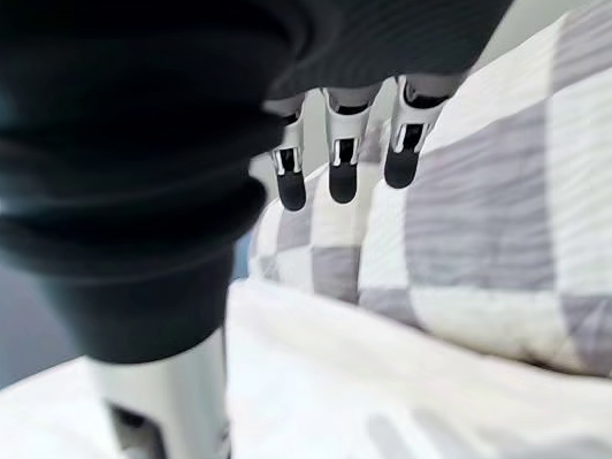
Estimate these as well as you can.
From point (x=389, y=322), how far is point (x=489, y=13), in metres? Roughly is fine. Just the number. 0.37
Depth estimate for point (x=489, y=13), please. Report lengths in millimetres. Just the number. 75
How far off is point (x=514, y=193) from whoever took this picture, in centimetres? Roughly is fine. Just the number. 31
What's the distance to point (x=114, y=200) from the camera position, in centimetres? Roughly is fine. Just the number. 5
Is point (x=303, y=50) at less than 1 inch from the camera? Nope.
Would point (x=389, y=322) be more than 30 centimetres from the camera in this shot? Yep.
